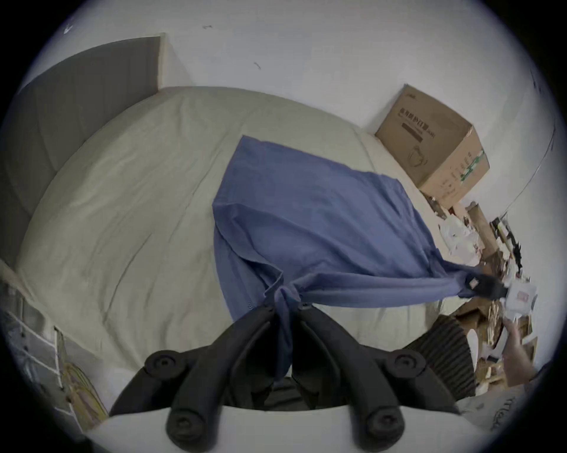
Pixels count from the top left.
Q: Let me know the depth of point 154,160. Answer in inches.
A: 10.7 inches.
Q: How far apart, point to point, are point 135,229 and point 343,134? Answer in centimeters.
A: 82.9 centimeters.
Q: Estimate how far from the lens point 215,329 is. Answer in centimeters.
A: 16.2 centimeters.
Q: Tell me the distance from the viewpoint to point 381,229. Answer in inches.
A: 13.4 inches.
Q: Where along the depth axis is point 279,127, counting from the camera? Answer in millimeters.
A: 500 millimeters.
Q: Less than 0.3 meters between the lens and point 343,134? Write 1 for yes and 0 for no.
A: 0
